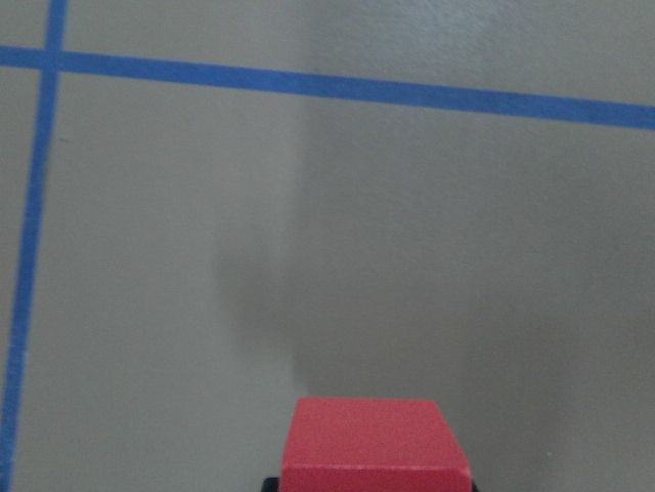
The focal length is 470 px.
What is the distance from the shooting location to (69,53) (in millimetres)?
255

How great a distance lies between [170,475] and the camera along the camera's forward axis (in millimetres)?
246

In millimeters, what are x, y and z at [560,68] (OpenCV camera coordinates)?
(114, -86, 230)

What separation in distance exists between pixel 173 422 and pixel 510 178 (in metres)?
0.212

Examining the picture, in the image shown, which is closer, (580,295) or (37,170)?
(580,295)

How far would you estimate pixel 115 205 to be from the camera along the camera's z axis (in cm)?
25.0

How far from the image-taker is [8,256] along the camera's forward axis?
0.253m

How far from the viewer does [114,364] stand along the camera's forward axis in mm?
249

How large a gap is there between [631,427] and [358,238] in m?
0.157

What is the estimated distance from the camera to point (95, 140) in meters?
0.250

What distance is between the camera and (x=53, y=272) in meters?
0.252

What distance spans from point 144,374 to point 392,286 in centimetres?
13.7

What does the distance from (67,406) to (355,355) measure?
0.530ft

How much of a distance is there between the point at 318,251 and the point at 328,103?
7.7 cm

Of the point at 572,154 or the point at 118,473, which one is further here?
the point at 118,473

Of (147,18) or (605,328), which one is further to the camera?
(147,18)

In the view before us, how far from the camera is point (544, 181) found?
0.229 meters

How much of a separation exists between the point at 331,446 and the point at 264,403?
12.2 cm

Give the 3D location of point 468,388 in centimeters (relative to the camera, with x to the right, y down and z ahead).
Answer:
(6.9, 7.1, 23.1)

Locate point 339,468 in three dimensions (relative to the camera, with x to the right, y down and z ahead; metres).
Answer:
(0.003, 0.057, 0.120)

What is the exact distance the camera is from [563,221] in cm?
22.8
